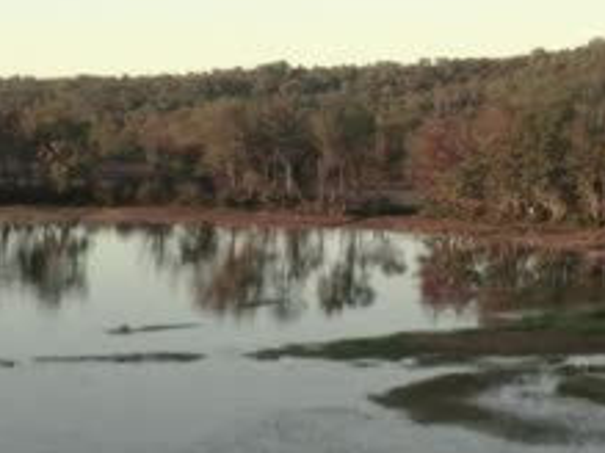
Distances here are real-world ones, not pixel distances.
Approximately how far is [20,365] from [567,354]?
2175 cm

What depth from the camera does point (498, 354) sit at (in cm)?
6270

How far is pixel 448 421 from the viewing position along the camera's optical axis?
49.6 m

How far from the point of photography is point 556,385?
55720 millimetres

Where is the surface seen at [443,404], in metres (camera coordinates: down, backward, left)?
(5.94, -52.10, -4.71)

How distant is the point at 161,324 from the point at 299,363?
42.5 feet

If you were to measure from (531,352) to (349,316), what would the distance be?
1452 cm

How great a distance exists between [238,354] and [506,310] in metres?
18.8

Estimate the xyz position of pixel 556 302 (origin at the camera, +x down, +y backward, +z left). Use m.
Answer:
(3.89, -79.91, -13.07)

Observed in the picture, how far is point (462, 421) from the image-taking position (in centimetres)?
4964

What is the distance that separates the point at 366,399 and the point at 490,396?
171 inches

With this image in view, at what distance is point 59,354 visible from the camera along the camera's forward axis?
6275 cm

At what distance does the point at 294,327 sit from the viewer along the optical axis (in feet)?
236

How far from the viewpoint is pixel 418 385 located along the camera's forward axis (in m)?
55.7

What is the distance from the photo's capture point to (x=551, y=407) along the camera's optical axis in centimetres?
5173

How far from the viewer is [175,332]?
6955 centimetres

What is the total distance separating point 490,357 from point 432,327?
376 inches

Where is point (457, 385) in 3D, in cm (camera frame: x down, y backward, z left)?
(567, -5572, -553)
